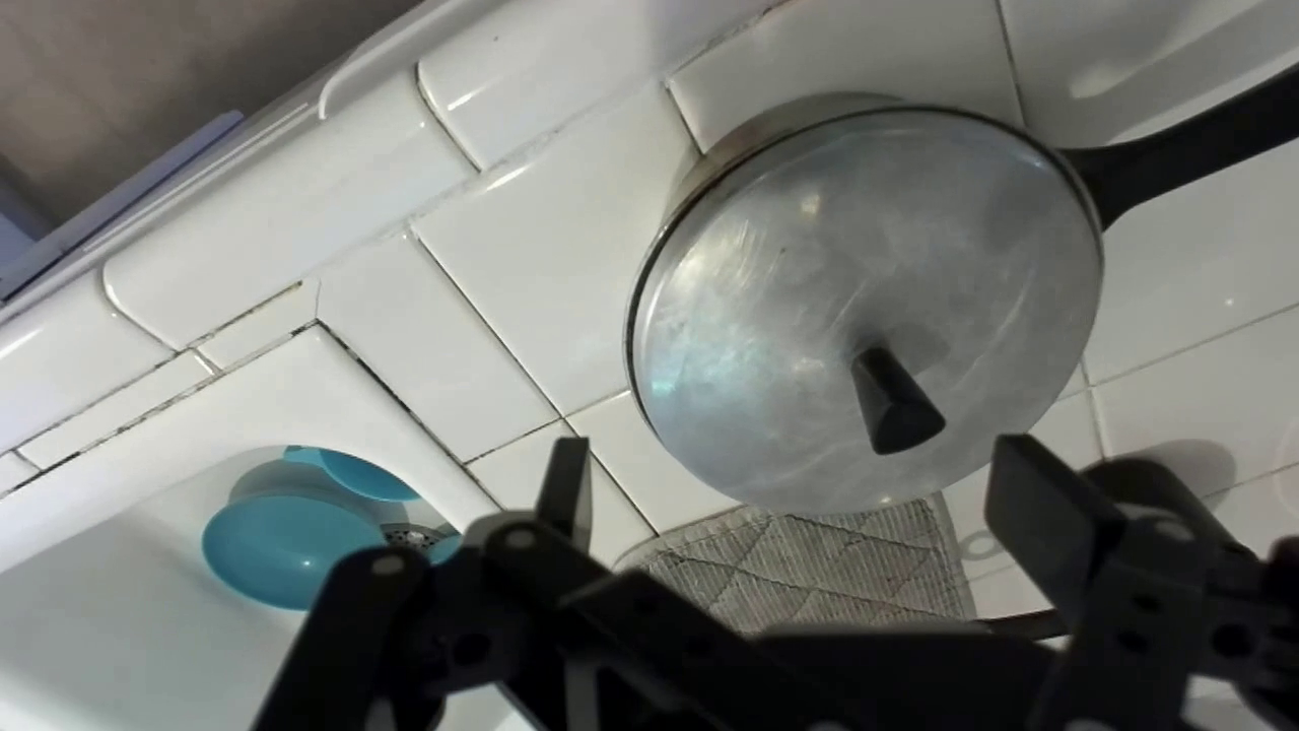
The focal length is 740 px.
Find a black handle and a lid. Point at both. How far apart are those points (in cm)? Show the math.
Black handle: pixel (904, 419), depth ≈ 21.5 cm
Lid: pixel (868, 290), depth ≈ 22.9 cm
Difference across the image ≈ 3.9 cm
Depth difference = 22.9 − 21.5 = 1.4 cm
Distance = √(difference across the image² + depth difference²) = √(3.9² + 1.4²) = 4.1 cm
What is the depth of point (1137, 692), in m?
0.074
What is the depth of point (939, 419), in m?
0.217
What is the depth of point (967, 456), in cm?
27.2
